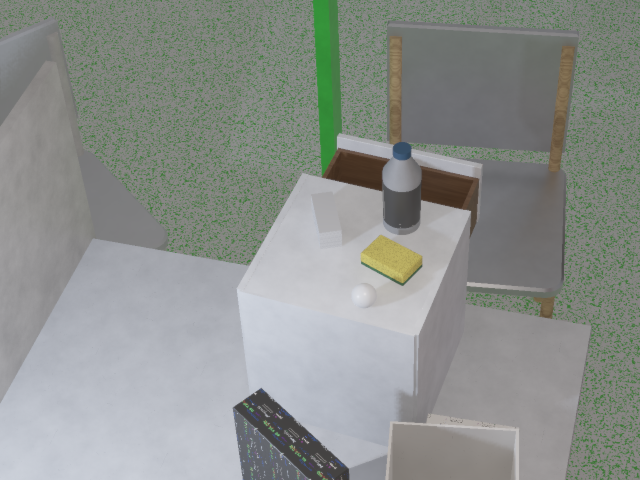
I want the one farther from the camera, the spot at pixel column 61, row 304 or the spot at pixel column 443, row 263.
the spot at pixel column 61, row 304
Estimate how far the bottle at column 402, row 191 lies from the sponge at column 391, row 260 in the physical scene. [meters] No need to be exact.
roughly 0.1 meters
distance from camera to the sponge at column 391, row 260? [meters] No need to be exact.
roughly 2.1 meters
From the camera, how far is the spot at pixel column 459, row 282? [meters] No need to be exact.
roughly 2.2 meters
